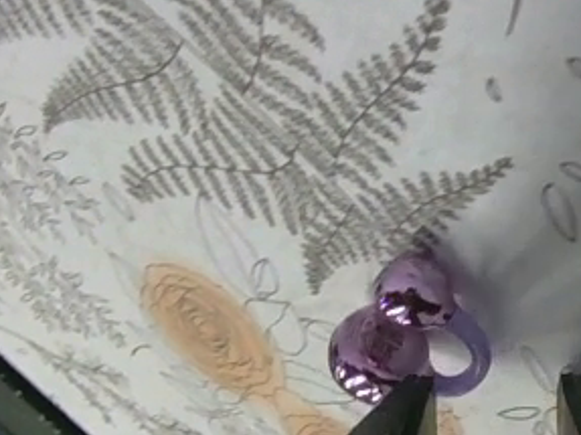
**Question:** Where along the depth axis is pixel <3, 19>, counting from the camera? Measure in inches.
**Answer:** Depth: 7.2 inches.

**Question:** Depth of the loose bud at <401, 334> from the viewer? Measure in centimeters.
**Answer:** It's about 14.7 centimeters away.

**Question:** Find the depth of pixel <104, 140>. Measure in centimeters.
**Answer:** The depth is 18.7 centimeters.

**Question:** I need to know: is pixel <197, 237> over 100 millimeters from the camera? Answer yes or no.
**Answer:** Yes

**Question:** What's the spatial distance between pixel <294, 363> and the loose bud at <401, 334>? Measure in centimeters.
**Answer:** That's roughly 5.2 centimeters.

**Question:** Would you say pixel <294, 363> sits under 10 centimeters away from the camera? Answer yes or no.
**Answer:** No

